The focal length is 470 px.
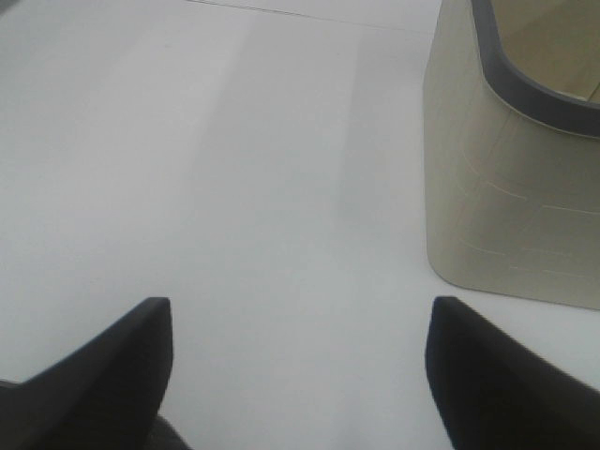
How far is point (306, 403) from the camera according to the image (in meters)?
0.335

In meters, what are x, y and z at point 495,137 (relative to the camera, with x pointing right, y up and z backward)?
(0.118, 0.043, -0.285)

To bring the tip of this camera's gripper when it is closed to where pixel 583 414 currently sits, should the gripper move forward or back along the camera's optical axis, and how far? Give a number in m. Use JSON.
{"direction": "back", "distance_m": 0.051}

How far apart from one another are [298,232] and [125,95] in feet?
0.925

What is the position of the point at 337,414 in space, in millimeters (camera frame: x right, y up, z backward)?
(26, -144, -331)

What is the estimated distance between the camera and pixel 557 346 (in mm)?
370

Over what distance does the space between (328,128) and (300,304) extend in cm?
22.2

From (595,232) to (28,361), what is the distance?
40.9 centimetres

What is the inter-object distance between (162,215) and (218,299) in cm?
10.7

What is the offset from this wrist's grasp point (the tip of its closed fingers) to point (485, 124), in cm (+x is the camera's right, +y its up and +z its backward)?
(11.4, 8.4, -17.0)

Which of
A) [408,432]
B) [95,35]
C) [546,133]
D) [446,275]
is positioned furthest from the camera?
[95,35]

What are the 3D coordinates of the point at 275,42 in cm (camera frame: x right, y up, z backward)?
(-3.4, 22.5, -63.6)

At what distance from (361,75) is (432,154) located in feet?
0.629

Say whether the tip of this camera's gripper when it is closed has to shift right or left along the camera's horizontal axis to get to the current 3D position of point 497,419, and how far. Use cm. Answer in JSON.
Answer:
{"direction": "right", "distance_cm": 3.5}

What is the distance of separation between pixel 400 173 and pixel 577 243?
0.190 meters

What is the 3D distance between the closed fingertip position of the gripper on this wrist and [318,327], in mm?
260

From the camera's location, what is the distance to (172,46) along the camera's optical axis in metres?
0.621

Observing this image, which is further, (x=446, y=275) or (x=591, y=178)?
(x=446, y=275)

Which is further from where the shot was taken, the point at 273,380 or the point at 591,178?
the point at 273,380

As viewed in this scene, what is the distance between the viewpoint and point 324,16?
685 millimetres

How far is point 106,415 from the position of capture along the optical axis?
8.2cm

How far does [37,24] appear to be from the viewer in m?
0.645

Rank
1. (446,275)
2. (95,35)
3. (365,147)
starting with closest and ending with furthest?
(446,275) < (365,147) < (95,35)

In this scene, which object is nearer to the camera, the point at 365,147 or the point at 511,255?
the point at 511,255

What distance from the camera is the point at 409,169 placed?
1.606 feet

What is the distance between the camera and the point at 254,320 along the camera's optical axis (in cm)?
37.5

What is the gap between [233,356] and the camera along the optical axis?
35.5 cm
